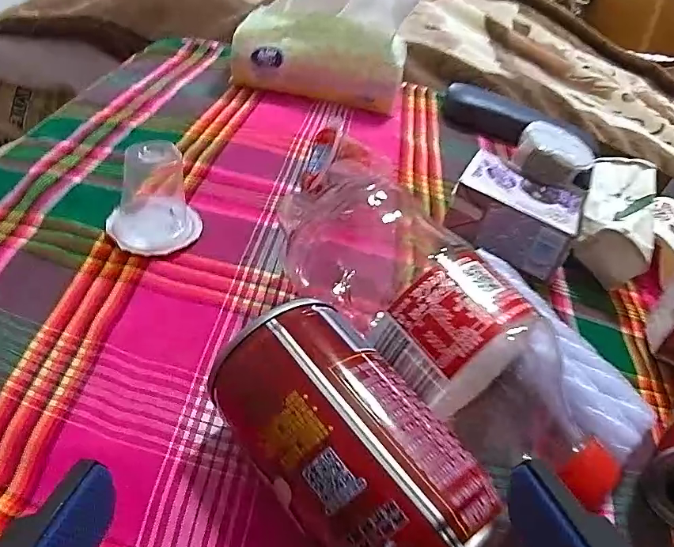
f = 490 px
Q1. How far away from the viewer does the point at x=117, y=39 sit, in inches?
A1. 19.8 inches.

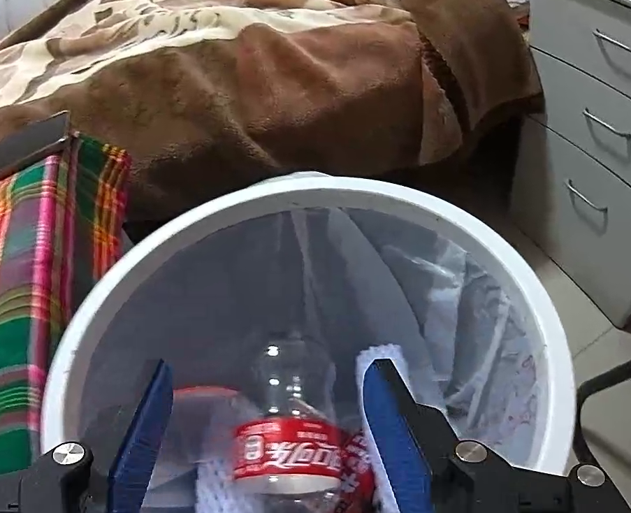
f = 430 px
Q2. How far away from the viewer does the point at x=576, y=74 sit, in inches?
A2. 22.5 inches.

